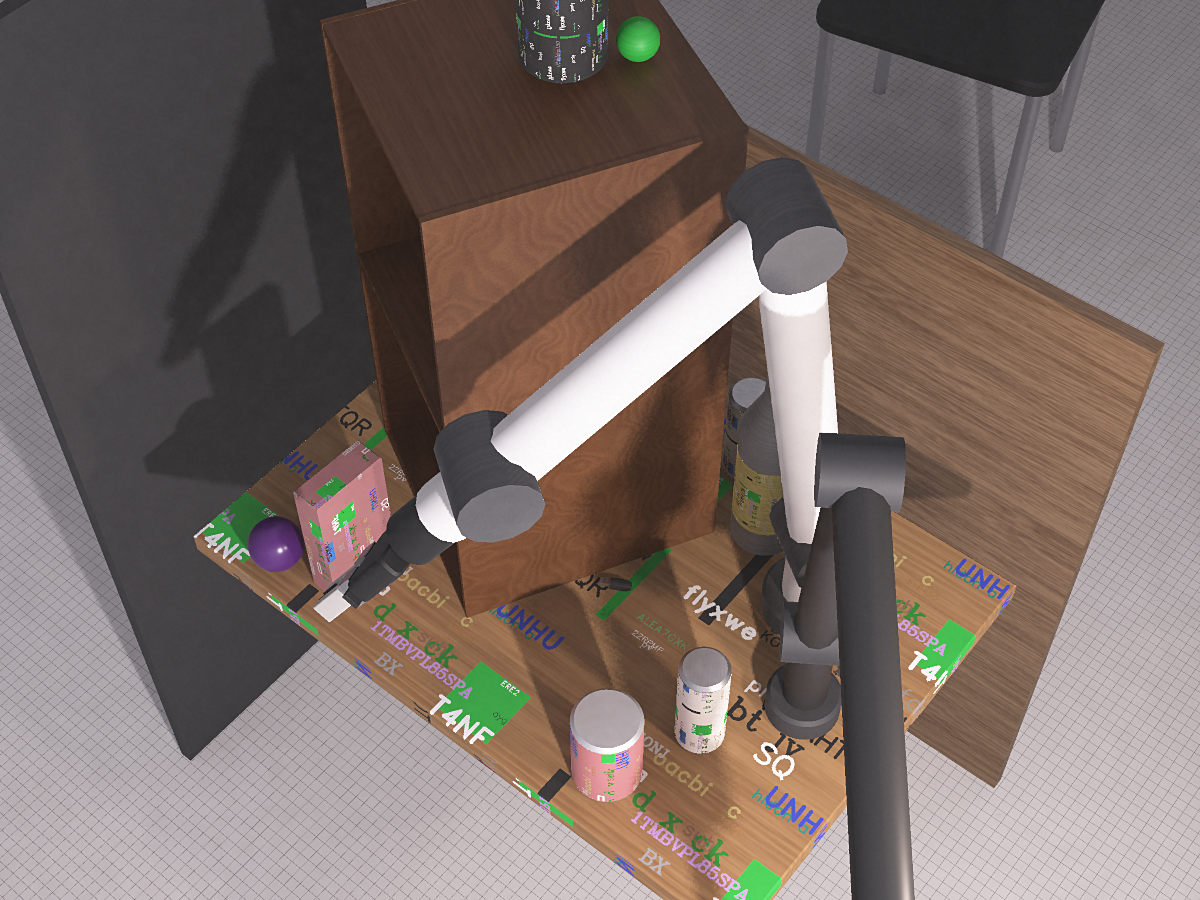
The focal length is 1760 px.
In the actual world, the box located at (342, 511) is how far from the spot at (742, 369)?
Around 0.72m
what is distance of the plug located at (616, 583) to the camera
Around 1.96m
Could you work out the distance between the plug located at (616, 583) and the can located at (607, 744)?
Around 0.27m
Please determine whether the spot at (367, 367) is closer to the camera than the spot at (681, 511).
Nope
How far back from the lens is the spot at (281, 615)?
Around 2.69m
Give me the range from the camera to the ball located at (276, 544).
Around 1.94m
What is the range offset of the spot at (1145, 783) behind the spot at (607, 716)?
Around 0.92m
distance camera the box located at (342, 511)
Around 1.87m
